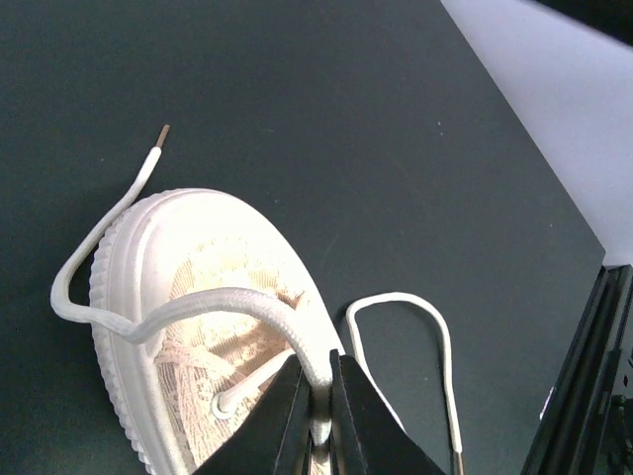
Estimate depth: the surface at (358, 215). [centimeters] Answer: 28.6 cm.
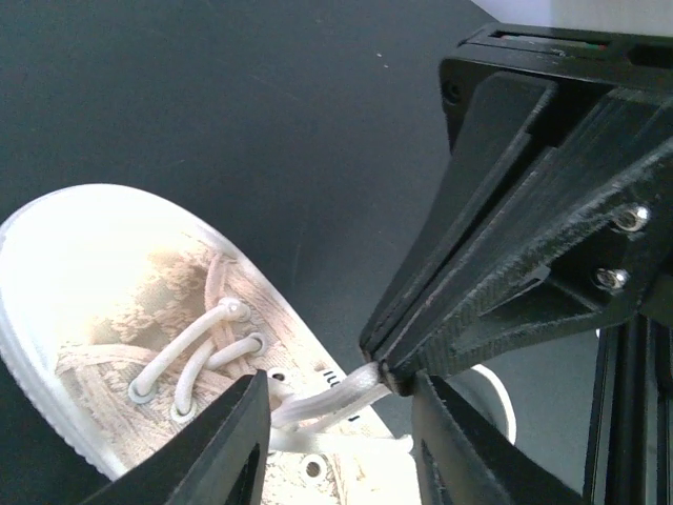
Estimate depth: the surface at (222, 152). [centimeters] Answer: 25.7 cm.
